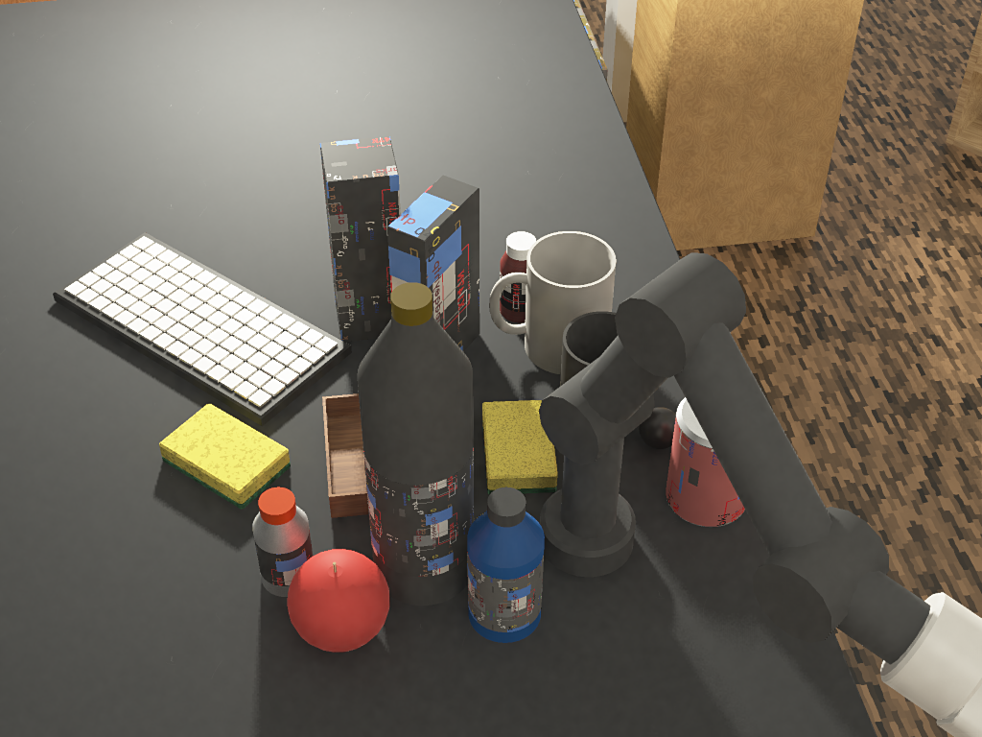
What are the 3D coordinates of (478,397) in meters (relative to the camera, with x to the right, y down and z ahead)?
(-0.013, 0.029, 1.373)

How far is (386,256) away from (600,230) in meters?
0.305

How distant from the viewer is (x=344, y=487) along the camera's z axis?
1284 millimetres

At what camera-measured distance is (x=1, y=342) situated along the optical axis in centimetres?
142.8

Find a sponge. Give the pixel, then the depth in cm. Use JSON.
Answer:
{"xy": [517, 448], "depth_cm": 129.0}

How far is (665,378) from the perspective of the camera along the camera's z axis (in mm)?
1035

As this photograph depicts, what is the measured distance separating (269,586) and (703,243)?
173.3 cm

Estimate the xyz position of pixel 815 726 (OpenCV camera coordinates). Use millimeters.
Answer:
(258, 284, 1109)

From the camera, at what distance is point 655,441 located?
1.302 metres

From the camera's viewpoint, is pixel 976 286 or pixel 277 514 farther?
pixel 976 286

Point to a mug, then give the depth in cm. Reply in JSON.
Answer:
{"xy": [554, 299], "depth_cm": 133.2}

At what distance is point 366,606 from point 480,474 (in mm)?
225

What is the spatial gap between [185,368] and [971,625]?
0.791 m

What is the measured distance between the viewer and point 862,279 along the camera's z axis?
2.705 m

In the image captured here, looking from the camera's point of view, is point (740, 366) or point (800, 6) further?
point (800, 6)

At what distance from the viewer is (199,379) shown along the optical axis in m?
1.370

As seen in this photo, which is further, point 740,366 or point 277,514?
point 277,514

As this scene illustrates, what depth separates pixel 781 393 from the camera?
2.478 m

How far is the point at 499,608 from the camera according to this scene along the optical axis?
1.133 meters
